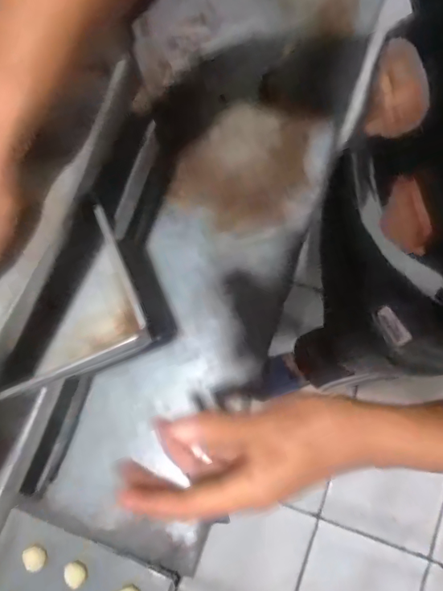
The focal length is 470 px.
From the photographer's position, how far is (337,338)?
700 mm

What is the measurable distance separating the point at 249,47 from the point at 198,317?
438 mm

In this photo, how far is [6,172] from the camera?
1.104 feet

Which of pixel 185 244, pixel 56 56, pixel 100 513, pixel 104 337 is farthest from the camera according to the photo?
pixel 185 244

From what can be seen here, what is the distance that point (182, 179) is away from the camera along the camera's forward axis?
2.224ft

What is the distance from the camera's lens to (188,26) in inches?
29.28

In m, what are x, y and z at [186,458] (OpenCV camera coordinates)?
(-0.026, 0.120, 0.337)

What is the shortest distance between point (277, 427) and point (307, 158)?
0.493 metres

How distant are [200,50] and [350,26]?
245mm

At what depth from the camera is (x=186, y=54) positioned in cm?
74.3

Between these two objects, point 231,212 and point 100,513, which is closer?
point 100,513

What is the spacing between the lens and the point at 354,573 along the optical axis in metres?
1.323

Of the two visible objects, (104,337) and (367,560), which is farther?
(367,560)

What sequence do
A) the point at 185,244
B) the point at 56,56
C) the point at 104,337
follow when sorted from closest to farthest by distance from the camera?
the point at 56,56, the point at 104,337, the point at 185,244

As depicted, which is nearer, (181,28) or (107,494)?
(107,494)

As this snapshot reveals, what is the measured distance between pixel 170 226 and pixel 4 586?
106.3 centimetres

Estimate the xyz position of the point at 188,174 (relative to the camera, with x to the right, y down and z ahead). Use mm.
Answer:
(-49, -172, 680)

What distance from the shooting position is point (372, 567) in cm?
134.0

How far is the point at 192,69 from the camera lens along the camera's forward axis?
74.3 cm

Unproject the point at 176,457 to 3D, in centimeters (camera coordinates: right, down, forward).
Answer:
(-3.4, 11.9, 33.8)

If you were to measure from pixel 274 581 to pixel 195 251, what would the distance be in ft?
3.557

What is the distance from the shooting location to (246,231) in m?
0.674

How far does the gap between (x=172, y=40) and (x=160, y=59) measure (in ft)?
0.117
